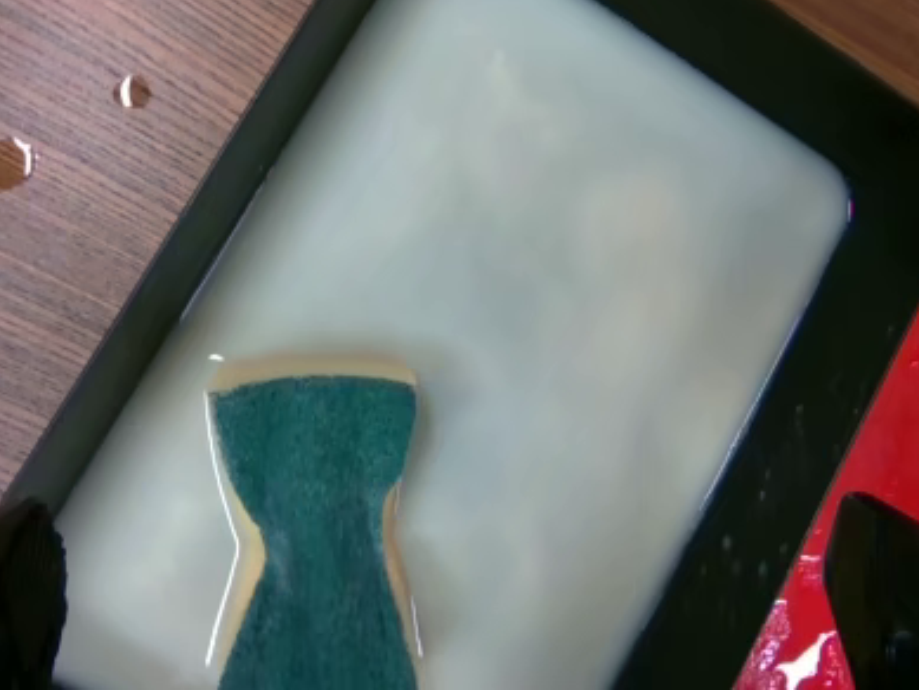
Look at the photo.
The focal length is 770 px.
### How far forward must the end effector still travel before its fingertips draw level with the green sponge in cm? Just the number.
8.8

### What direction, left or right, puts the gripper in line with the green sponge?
left

